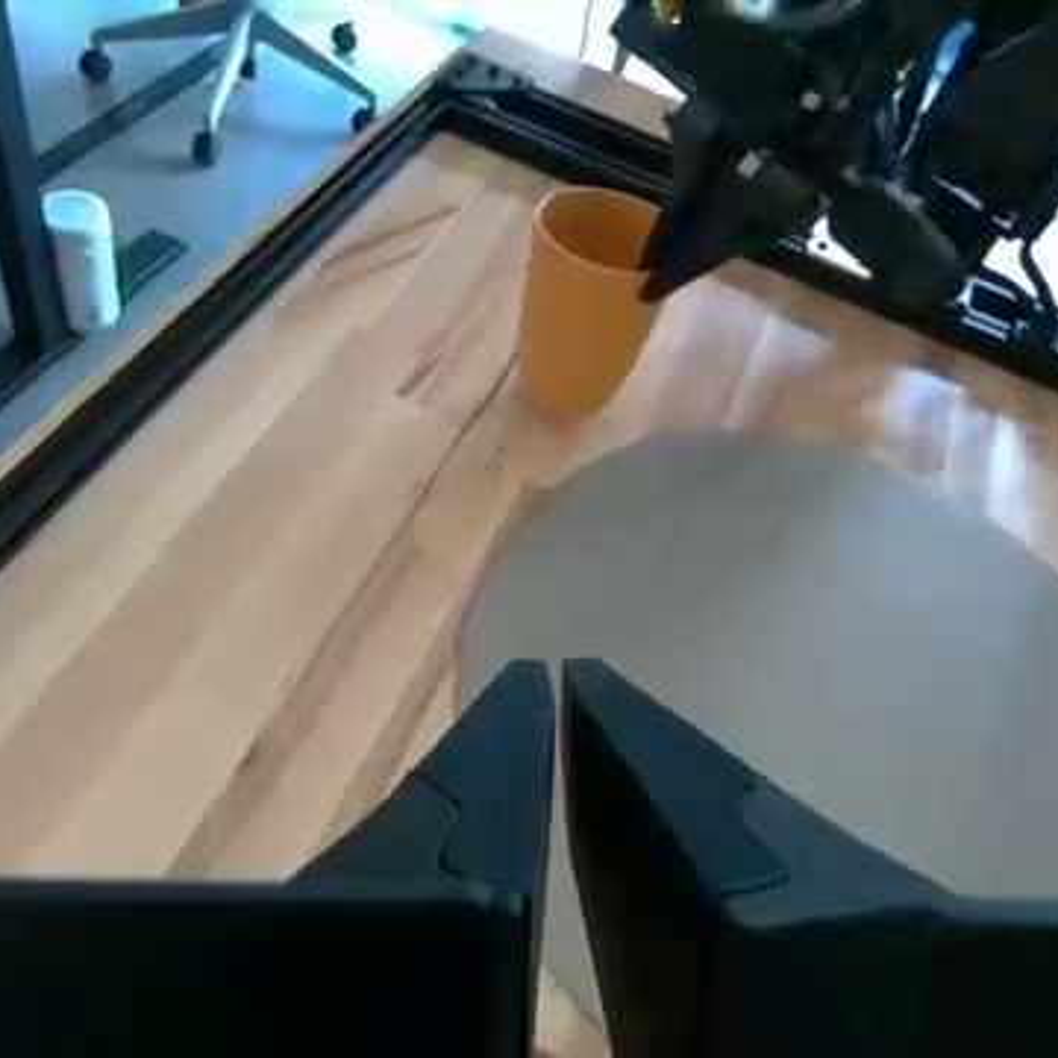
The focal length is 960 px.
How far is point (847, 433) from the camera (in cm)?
58.3
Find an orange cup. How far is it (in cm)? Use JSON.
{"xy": [589, 321], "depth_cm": 48.1}
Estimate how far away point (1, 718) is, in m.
0.38
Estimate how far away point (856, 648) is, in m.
0.48
